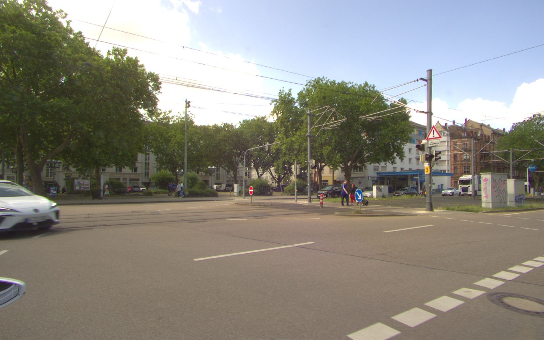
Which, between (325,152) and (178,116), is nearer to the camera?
(325,152)

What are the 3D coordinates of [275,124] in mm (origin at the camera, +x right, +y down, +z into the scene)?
(840, -12615, 72496)

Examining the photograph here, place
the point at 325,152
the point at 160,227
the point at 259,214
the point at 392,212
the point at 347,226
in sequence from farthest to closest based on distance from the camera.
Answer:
the point at 325,152, the point at 392,212, the point at 259,214, the point at 347,226, the point at 160,227

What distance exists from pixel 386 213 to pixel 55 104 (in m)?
29.0

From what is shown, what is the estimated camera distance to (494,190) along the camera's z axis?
54.0 feet

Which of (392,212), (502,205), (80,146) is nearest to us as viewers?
(392,212)

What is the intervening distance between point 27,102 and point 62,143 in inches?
556

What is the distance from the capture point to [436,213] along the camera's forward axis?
14312mm

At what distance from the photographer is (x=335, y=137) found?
4429cm

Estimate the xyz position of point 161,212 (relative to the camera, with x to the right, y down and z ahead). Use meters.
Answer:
(-5.49, 1.79, 13.83)

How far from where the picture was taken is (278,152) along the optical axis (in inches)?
2755

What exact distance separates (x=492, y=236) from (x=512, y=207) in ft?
38.7

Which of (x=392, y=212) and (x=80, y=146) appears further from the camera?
(x=80, y=146)

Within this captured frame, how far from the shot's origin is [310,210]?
50.5 ft

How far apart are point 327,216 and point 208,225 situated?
18.8 ft

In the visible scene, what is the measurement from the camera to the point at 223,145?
64904mm

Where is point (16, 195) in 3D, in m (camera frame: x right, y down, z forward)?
(-7.48, 0.56, 8.14)

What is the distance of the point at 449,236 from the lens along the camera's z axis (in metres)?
8.49

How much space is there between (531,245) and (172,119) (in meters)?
70.5

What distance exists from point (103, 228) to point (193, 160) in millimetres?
54624

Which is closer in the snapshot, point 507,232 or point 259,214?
point 507,232

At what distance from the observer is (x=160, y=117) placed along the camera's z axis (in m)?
63.9

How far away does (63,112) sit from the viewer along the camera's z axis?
2465cm
